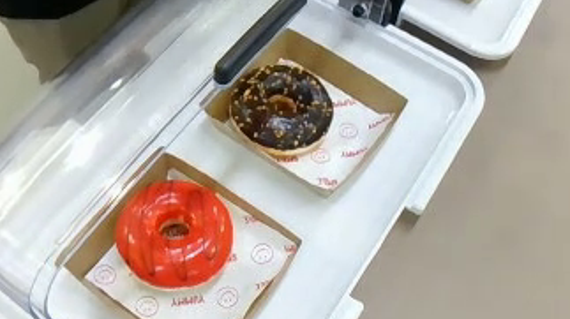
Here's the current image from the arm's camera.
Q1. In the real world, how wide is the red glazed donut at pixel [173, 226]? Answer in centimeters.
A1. ~9.1 cm

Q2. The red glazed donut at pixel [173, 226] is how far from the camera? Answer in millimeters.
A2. ~496 mm

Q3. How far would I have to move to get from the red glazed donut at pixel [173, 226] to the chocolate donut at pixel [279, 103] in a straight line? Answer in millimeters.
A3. ~152 mm

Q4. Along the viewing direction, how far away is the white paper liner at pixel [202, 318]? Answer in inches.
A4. ~19.1 in

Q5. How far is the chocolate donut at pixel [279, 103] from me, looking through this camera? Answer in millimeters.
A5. ~568 mm

